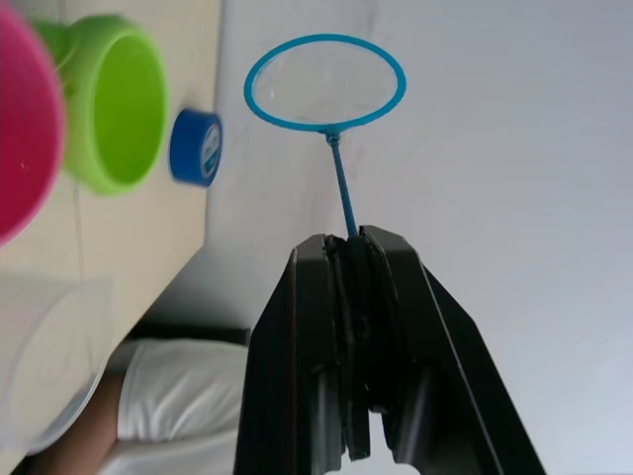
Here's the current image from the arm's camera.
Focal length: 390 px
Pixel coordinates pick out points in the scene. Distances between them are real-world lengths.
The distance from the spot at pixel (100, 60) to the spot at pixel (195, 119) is twenty-eight centimetres.
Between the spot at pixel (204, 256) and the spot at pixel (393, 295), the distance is seventy-one centimetres.
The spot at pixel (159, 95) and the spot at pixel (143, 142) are four centimetres apart.
